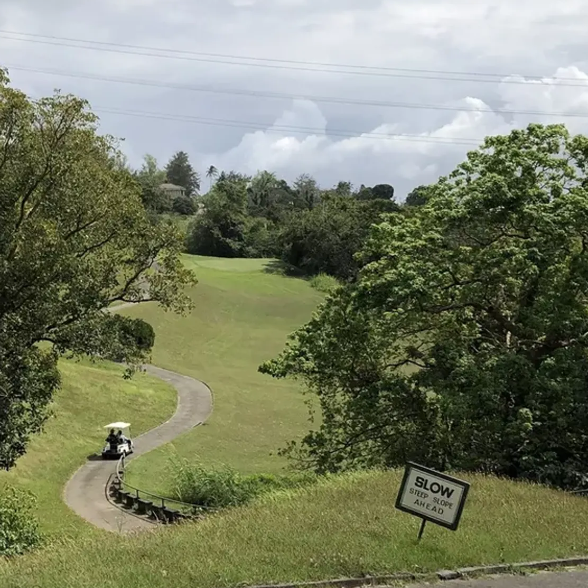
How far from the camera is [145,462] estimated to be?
40.1 meters

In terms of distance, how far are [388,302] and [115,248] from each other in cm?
801

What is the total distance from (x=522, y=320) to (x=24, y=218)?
45.7ft

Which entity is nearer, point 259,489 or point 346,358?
point 346,358

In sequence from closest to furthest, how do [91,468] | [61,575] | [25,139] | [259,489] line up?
[61,575] < [25,139] < [259,489] < [91,468]

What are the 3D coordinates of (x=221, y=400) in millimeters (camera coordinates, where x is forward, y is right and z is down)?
(54488, -4521, 6559)

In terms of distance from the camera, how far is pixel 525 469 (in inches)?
878

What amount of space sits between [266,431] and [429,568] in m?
37.0

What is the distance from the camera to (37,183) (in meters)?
23.4

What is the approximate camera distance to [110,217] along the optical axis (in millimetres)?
24395

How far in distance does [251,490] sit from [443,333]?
9554mm

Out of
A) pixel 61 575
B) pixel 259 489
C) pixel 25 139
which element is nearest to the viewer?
pixel 61 575

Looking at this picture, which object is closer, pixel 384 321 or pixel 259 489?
pixel 384 321

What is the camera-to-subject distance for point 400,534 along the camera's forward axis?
42.7 feet

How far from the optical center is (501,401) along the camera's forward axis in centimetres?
2283

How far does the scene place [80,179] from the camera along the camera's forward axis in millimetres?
23630

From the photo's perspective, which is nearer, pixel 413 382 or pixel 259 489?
pixel 413 382

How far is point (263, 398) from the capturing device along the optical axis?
2235 inches

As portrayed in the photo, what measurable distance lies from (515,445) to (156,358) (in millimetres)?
44816

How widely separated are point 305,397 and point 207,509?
28.0 metres

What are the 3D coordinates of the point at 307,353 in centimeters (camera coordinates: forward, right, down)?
(2542, 36, 170)

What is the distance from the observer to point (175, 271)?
25417 mm

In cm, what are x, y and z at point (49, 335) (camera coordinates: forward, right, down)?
(2361, -668, 113)
